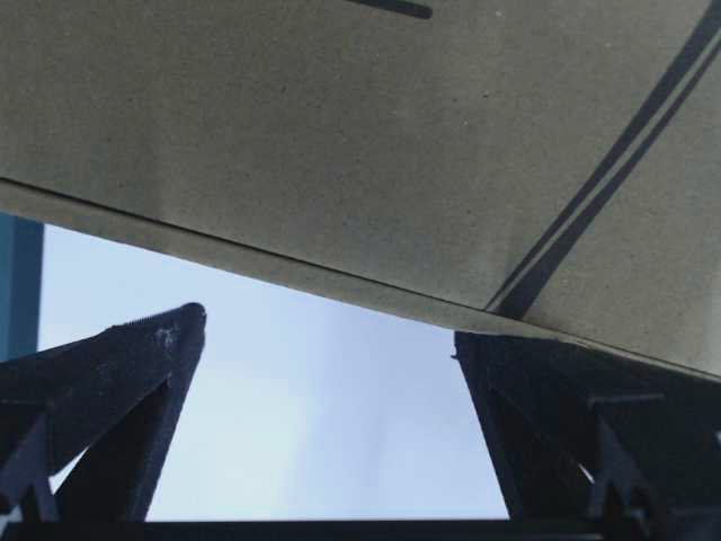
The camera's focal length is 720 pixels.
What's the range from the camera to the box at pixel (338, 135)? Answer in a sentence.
In this image, the depth of the box at pixel (338, 135) is roughly 12.5 cm.
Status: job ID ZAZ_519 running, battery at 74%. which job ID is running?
The running job ID is ZAZ_519.
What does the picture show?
Two dark gripper fingers are in front of a pale surface, with a brown cardboard surface with black printed lines filling the top of the view.
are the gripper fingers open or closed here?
Open
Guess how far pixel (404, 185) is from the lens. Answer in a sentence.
Along the camera's viewing axis, pixel (404, 185) is 12.7 cm out.
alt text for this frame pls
Gripper fingers near brown cardboard
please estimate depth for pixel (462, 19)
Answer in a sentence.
Relative to the camera, pixel (462, 19) sits at a depth of 12.0 cm.
